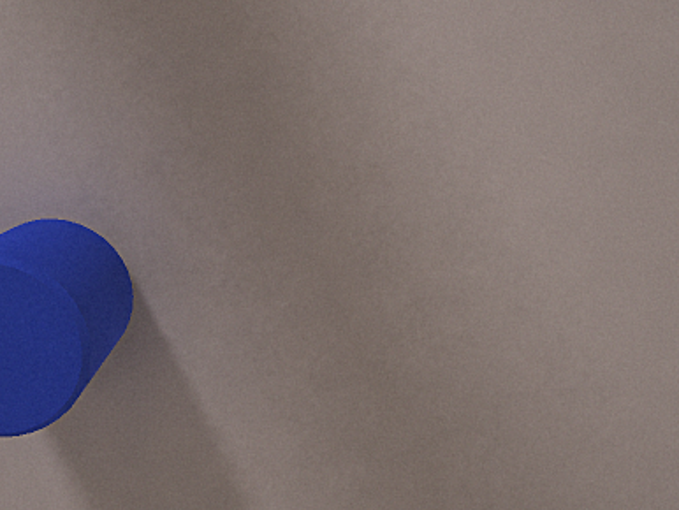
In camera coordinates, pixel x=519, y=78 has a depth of 198 mm.
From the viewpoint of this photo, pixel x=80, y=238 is 189 mm away.
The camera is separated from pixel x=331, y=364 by 213 mm.
